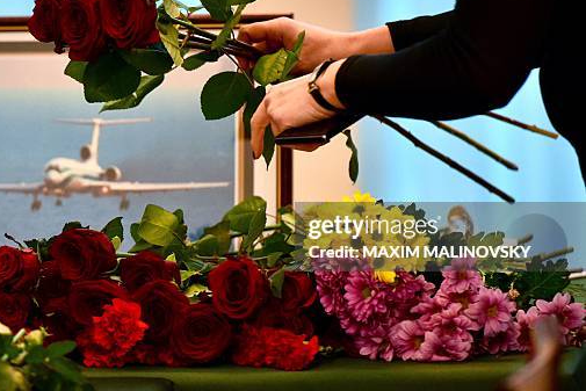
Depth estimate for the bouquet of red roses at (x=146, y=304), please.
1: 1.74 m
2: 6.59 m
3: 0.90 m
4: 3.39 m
1
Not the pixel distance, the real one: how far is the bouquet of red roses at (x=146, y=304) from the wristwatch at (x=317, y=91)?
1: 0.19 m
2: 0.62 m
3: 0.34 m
3
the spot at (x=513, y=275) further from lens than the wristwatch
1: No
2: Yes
2
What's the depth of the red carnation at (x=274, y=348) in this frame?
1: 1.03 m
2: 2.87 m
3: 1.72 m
3
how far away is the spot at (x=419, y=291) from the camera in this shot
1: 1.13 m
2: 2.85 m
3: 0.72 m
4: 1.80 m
4
